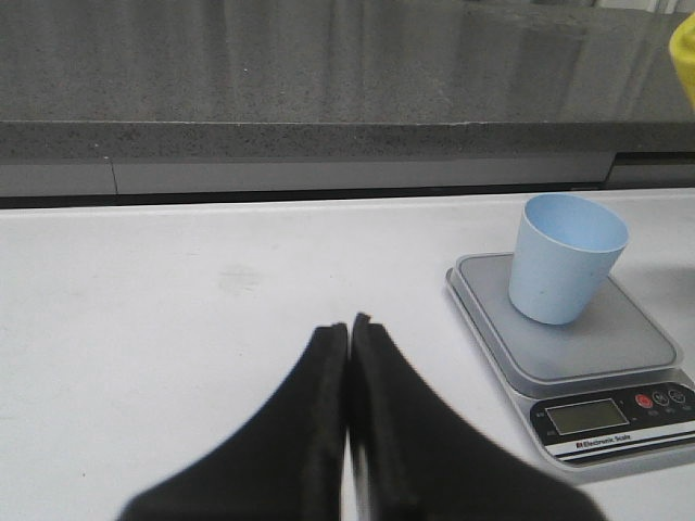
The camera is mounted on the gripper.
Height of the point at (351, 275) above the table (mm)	0
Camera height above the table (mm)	322
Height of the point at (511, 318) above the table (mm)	37
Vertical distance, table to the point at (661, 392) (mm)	22
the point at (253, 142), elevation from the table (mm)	78
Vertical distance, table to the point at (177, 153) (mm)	66
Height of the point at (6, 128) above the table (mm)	93
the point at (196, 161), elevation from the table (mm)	52
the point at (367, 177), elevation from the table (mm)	24
